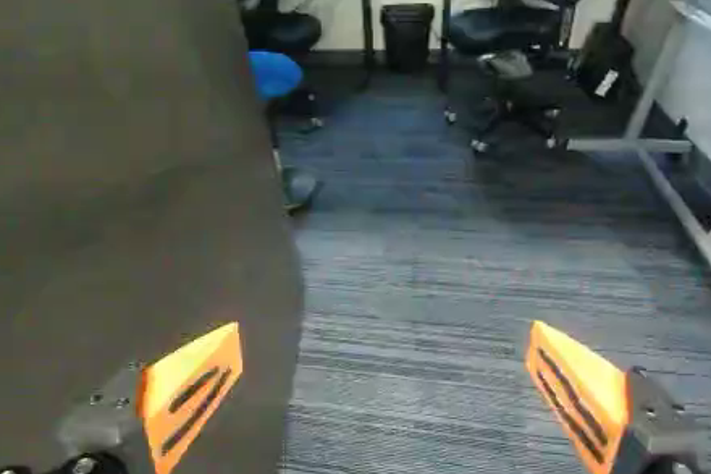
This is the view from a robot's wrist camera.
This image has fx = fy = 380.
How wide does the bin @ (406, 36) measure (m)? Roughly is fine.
Around 0.3 m

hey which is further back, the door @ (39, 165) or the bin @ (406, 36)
The bin

